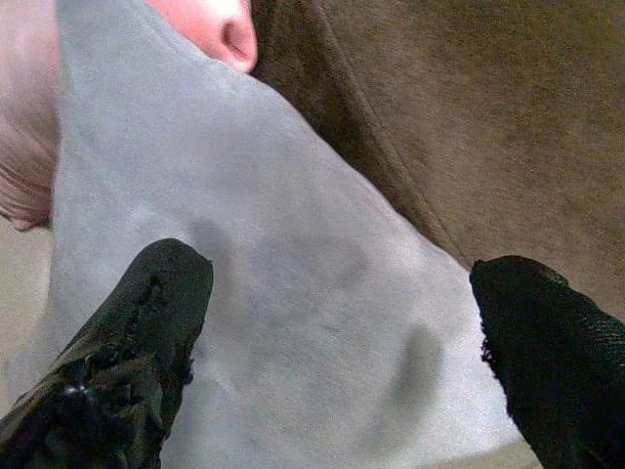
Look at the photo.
The camera sees the surface at (x=143, y=349) at a depth of 66 mm.
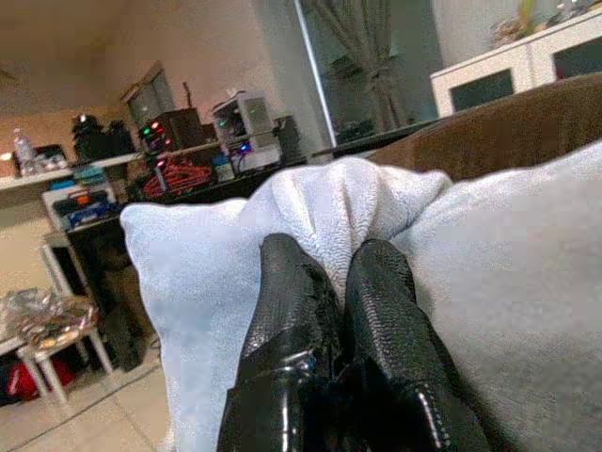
The camera sees the surface at (x=170, y=311) at a depth of 125 mm.
